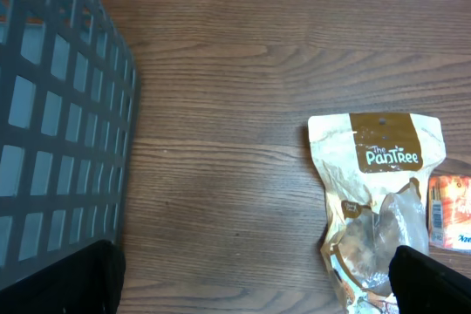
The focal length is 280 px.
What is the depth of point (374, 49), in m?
0.343
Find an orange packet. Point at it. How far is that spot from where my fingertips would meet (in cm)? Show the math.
Where the fingertips would meet: at (251, 258), depth: about 9.5 cm
Orange packet: at (459, 208), depth: about 29.0 cm
Forward = object depth - fingertip depth = 29.0 - 9.5 = 19.5 cm
Right of the fingertips: about 21.3 cm
Down from the fingertips: about 1.8 cm
Straight-line distance = sqrt(forward^2 + right^2 + down^2) = sqrt(19.5^2 + 21.3^2 + 1.8^2) = 28.9 cm
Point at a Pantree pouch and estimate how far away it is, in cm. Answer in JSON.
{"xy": [378, 151], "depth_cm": 28.1}
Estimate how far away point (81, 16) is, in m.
0.196
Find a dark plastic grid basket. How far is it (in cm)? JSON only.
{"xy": [58, 81], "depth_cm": 17.6}
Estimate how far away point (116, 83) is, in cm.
26.3
